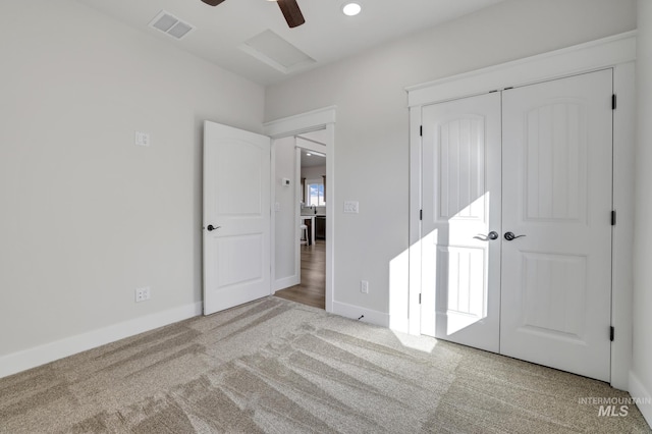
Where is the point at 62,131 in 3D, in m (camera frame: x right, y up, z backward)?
(-2.07, 0.67, -2.26)

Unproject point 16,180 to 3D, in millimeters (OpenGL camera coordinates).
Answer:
(-2211, 259, -2062)

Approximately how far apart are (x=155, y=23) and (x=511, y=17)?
3.00 metres

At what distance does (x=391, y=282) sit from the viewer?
2.84 m

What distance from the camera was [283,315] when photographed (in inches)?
124

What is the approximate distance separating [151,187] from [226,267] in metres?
1.15

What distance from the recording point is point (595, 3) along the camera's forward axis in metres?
1.93

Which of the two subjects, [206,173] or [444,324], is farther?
[206,173]

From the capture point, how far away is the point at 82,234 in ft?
7.77

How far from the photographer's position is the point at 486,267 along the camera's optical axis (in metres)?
2.35

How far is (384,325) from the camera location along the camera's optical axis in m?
2.87

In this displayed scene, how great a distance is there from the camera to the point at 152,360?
2211 millimetres

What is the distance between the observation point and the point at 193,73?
3123 mm

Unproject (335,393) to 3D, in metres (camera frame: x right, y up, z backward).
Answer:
(0.06, -1.11, -1.81)

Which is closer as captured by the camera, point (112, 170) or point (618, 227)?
point (618, 227)

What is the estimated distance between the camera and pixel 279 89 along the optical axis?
3744mm

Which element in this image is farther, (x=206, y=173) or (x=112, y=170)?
(x=206, y=173)

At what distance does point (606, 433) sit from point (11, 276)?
3.77 m

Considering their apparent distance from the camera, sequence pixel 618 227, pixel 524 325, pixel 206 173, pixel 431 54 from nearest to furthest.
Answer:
pixel 618 227 < pixel 524 325 < pixel 431 54 < pixel 206 173

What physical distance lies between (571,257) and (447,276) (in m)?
0.86

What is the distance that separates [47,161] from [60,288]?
38.9 inches

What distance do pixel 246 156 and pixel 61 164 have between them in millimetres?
1693

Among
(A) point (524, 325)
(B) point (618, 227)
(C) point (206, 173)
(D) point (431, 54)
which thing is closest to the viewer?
(B) point (618, 227)
